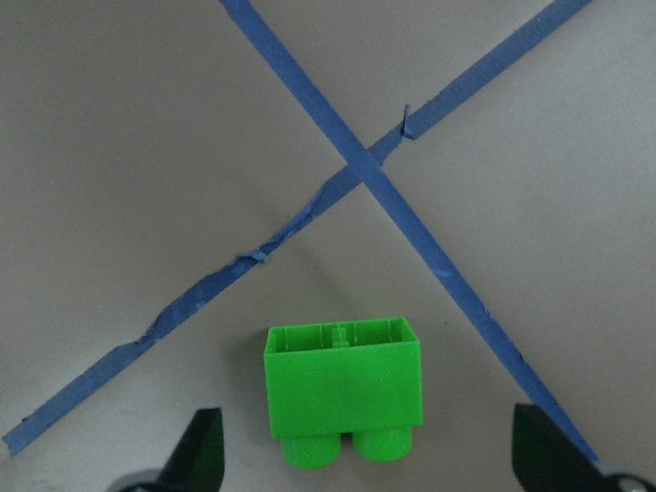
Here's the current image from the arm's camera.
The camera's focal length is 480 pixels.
Q: how should the end effector move to reach the green block near [346, 376], relative to itself
A: 5 millimeters left, 3 millimeters up and 29 millimeters forward
